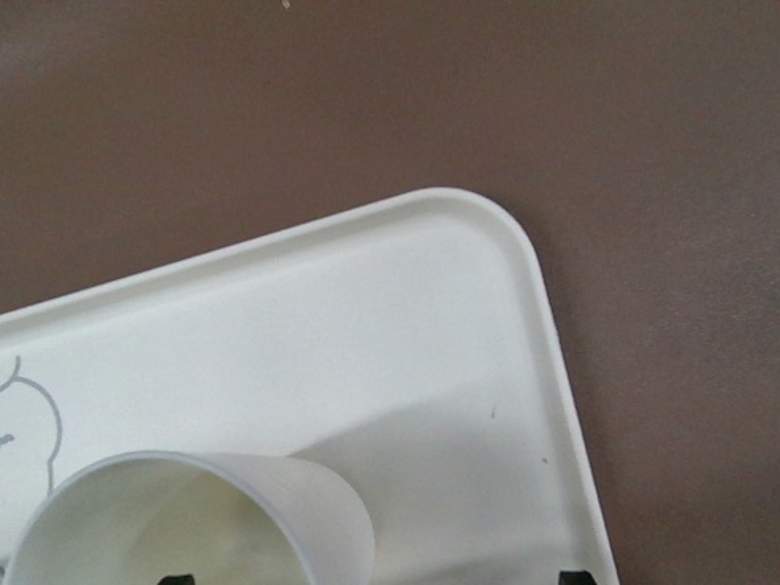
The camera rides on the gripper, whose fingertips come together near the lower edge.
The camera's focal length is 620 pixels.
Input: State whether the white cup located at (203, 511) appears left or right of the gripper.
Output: Left
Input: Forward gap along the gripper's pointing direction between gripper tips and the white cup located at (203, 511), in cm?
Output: Roughly 3.9 centimeters
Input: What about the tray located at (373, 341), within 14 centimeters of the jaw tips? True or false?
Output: True
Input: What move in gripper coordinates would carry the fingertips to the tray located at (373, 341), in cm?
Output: Left 0.4 centimeters, then up 6.0 centimeters, then forward 5.4 centimeters
